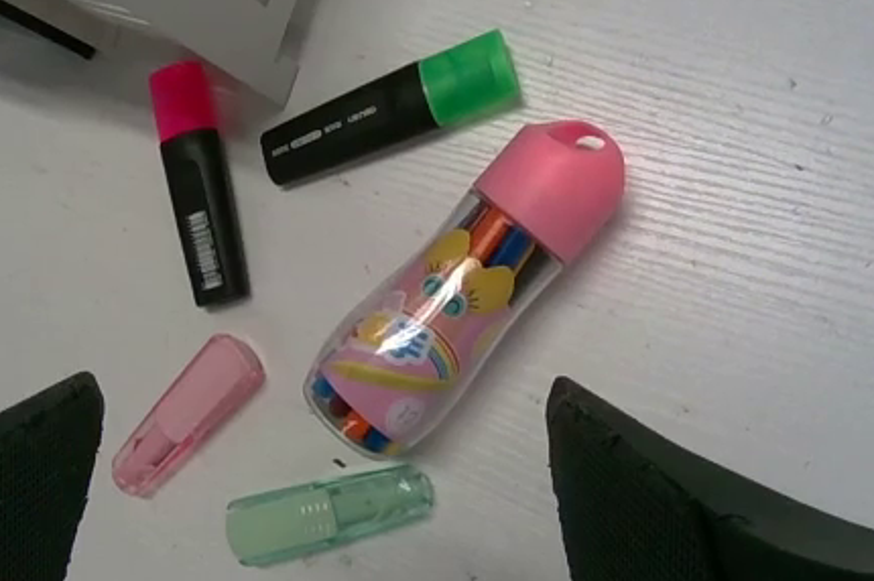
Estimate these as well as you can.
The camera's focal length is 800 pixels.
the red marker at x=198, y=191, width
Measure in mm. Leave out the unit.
26
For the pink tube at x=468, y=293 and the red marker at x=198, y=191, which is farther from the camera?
red marker
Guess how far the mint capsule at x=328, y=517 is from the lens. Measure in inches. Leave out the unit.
11.9
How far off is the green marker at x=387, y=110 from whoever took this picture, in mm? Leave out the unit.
302
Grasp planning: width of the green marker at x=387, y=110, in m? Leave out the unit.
0.028
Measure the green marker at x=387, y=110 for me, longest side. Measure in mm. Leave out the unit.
105
